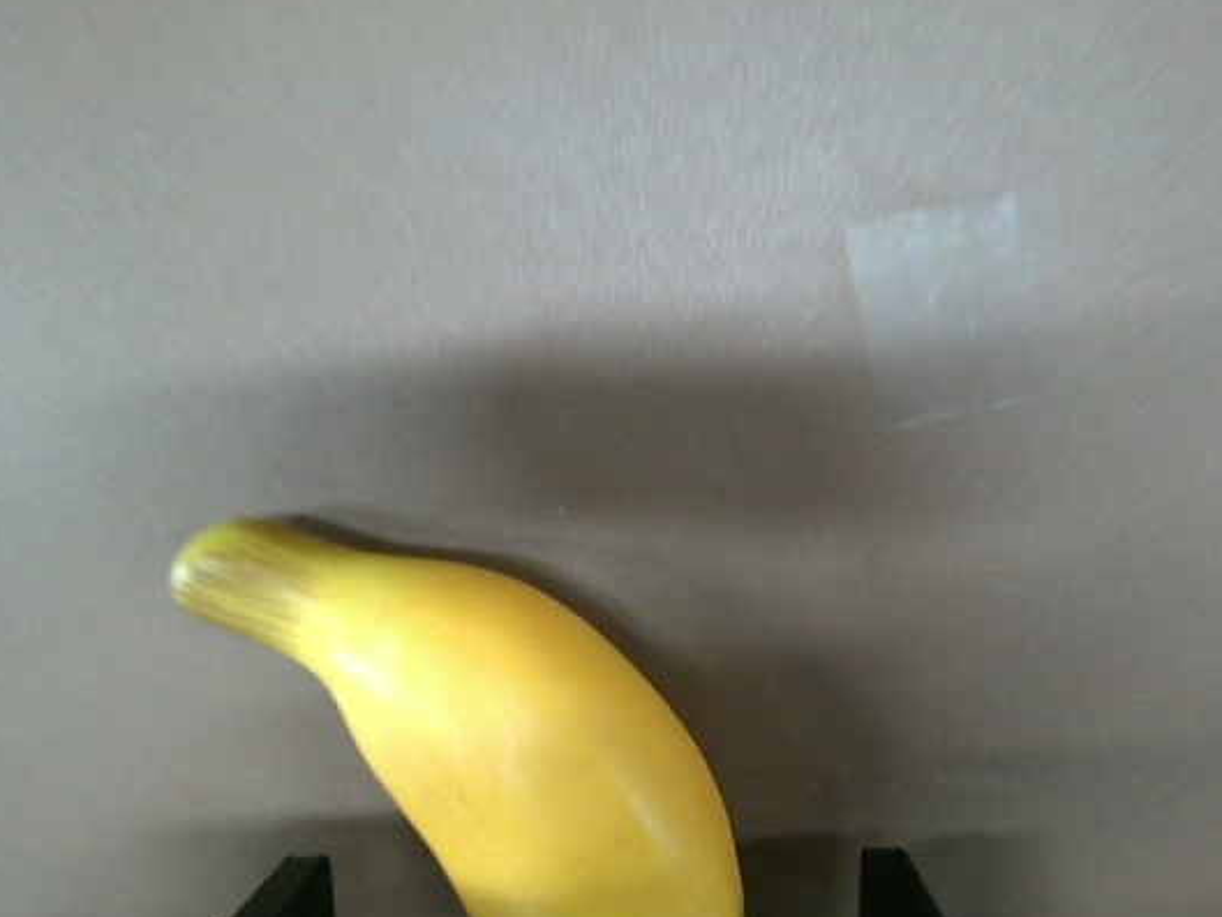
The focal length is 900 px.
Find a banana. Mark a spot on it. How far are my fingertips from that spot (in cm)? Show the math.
Where the fingertips would meet: at (602, 872), depth ≈ 16.4 cm
Banana: at (537, 761), depth ≈ 11.8 cm
Forward = object depth - fingertip depth = 11.8 - 16.4 = -4.6 cm
Right of the fingertips ≈ -0.6 cm
Down from the fingertips ≈ -3.2 cm
Straight-line distance = √(forward² + right² + down²) = √((-4.6)² + (-0.6)² + (-3.2)²) = 5.6 cm
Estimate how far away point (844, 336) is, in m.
0.129
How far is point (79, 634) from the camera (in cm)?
14.7
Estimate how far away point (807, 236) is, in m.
0.126
